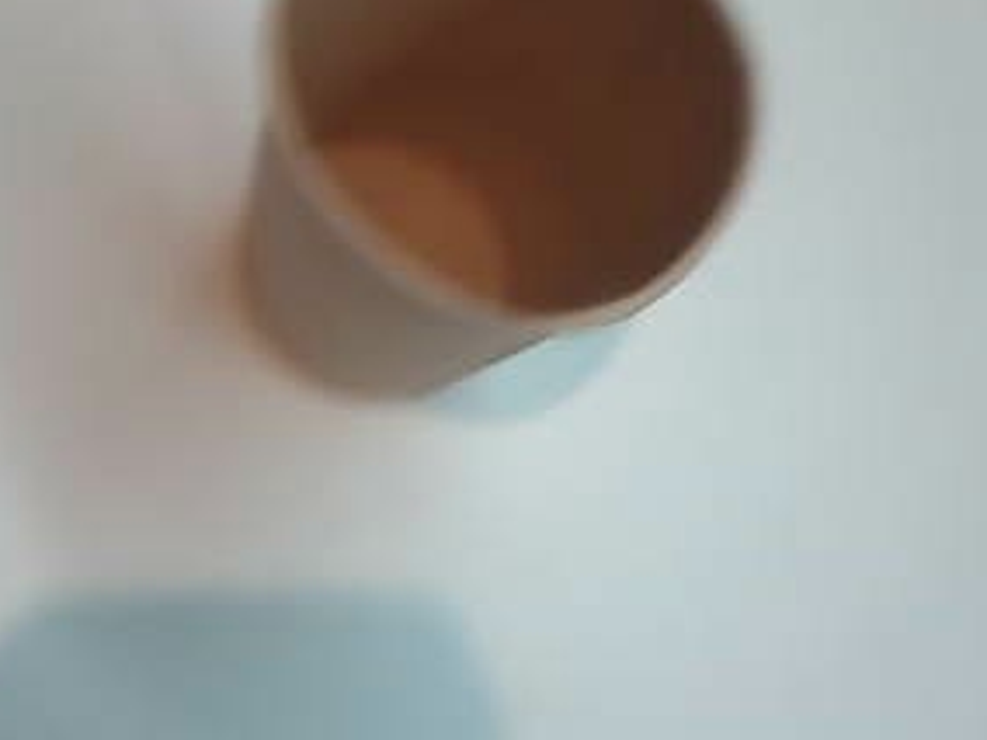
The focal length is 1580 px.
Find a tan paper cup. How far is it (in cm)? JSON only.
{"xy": [495, 123], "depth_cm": 29.8}
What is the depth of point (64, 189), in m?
0.294
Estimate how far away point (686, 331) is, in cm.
31.8
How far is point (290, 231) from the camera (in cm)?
24.5
